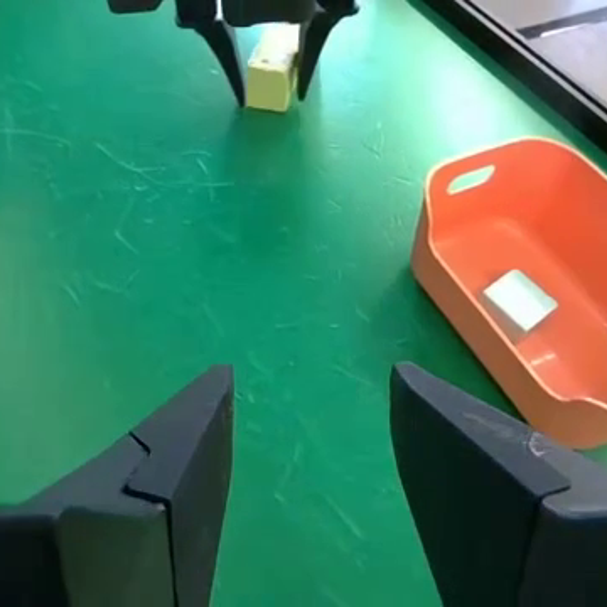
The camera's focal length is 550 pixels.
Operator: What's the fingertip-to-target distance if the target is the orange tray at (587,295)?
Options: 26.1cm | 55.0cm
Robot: 26.1cm
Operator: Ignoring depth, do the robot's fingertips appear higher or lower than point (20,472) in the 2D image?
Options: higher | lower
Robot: higher
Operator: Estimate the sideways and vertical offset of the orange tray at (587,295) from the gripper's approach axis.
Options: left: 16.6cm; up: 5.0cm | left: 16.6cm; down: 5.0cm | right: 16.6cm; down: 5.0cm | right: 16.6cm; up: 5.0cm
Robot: right: 16.6cm; down: 5.0cm
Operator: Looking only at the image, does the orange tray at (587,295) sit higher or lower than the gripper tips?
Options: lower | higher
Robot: higher
